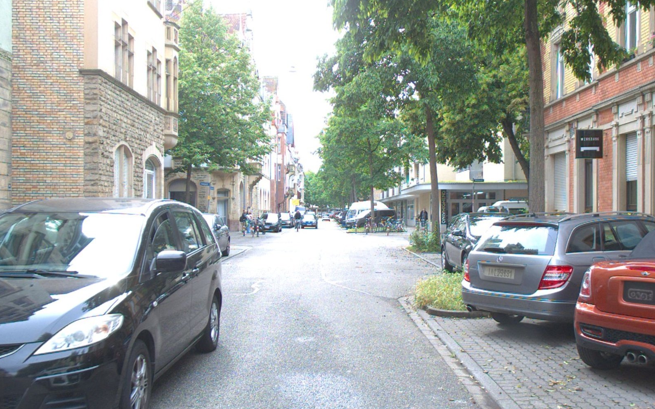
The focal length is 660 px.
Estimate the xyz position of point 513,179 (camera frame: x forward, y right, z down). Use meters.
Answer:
(46.24, 13.02, -1.67)

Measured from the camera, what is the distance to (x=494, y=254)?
8075 mm

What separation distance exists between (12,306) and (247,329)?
181 inches

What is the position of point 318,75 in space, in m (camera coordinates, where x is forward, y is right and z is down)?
(26.15, -0.35, -4.82)

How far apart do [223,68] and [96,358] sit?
121ft

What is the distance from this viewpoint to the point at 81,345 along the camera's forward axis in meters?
4.34

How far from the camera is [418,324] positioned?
356 inches

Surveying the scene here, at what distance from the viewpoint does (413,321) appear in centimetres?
918

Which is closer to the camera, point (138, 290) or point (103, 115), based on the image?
point (138, 290)

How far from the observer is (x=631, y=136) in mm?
17772

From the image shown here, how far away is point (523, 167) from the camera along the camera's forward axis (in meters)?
37.8

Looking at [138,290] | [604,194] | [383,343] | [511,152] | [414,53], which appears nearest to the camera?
[138,290]

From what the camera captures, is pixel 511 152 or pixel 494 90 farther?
pixel 511 152

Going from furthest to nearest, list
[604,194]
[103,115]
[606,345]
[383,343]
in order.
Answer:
[103,115], [604,194], [383,343], [606,345]

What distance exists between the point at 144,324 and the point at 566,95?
66.6ft

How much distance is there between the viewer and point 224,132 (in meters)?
45.9

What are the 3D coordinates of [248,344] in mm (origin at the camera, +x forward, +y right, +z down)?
(7706, -913, 1545)

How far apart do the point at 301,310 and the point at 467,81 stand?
16086 millimetres

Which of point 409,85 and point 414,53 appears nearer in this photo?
point 414,53

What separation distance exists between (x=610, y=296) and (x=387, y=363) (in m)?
2.26

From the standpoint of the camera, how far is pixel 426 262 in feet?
65.8

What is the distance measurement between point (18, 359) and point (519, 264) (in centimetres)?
547

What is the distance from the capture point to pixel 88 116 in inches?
791
